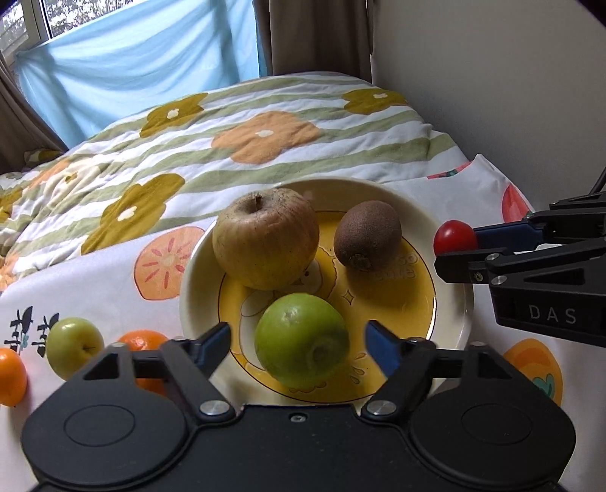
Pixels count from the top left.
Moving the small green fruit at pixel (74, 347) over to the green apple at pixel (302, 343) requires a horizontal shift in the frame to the right.
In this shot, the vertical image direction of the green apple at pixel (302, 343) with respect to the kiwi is down.
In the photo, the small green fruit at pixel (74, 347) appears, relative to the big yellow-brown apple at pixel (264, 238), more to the left.
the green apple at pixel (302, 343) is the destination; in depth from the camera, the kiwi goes closer
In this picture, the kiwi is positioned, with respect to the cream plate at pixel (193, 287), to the right.
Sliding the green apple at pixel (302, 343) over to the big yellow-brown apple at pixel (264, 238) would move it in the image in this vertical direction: up.
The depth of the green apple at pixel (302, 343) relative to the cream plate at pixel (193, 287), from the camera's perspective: closer.
